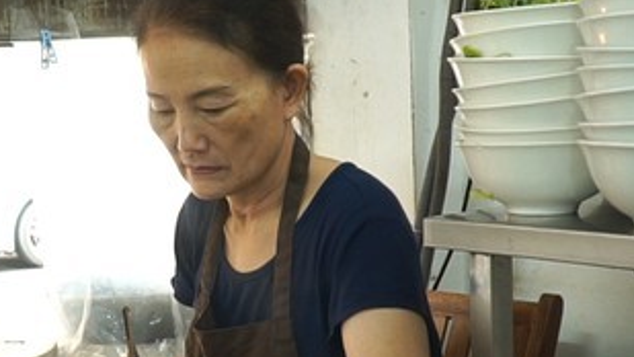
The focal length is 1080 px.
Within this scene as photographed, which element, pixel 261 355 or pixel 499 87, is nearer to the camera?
pixel 499 87

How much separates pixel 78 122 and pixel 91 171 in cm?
15

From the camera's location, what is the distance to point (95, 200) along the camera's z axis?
3003mm

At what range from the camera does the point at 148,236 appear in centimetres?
305

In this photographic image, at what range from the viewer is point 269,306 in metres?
1.83

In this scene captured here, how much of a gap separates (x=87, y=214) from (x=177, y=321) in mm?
395

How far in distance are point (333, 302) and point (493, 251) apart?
1.01ft

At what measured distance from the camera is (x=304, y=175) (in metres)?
1.87

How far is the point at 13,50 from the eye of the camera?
3025mm

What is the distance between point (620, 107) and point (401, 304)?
466 millimetres

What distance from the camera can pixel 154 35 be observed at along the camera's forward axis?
1.76m

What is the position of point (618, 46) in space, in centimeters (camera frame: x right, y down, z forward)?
(36, -16, 135)

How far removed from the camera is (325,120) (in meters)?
2.98

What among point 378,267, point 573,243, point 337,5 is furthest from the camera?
point 337,5

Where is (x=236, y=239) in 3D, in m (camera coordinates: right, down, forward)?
(-0.15, 0.11, 1.98)

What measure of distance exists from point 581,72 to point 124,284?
6.10ft

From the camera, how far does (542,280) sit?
242 centimetres

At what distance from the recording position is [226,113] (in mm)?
1730

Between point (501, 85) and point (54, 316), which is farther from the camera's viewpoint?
point (54, 316)

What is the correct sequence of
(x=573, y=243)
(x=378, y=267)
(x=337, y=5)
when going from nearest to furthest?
(x=573, y=243) < (x=378, y=267) < (x=337, y=5)

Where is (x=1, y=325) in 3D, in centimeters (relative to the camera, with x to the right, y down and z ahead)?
(-93, 43, 309)

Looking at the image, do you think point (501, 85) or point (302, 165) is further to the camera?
point (302, 165)

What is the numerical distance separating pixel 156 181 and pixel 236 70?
1401 millimetres
